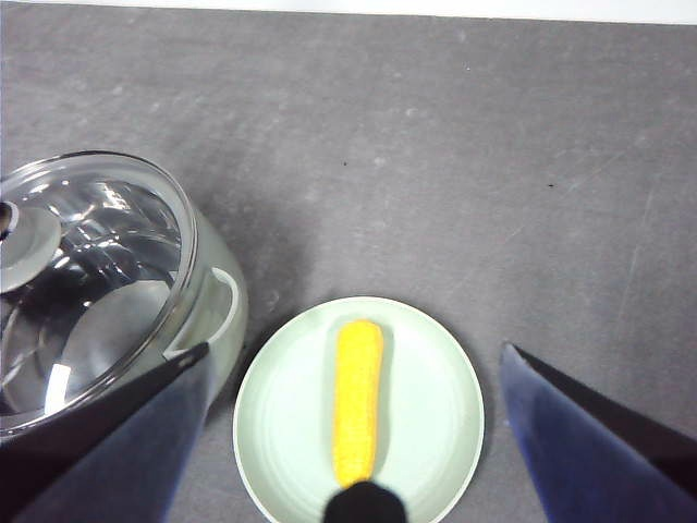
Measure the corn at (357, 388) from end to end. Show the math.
Real span ≈ 12.5 cm
Edges: (353, 483), (361, 320)
Span in pixels = √((361 − 353)² + (483 − 320)²) = 163 px
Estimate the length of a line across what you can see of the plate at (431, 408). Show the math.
Real span ≈ 20.0 cm
Edges: (235, 409), (482, 409)
Span in pixels = 482 − 235 = 247 px
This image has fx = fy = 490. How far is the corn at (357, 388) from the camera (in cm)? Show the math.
Distance = focal length × real span ÷ span in pixels = 490 × 12.5 ÷ 163 = 37.6 cm
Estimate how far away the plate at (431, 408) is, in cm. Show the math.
Distance = focal length × real span ÷ span in pixels = 490 × 20.0 ÷ 247 = 39.7 cm
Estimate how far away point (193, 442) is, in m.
0.119
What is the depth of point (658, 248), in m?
0.458
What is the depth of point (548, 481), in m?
0.107
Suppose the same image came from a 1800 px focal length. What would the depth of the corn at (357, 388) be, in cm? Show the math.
Distance = focal length × real span ÷ span in pixels = 1800 × 12.5 ÷ 163 = 138.0 cm
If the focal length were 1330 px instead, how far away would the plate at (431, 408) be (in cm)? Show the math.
Distance = focal length × real span ÷ span in pixels = 1330 × 20.0 ÷ 247 = 107.7 cm
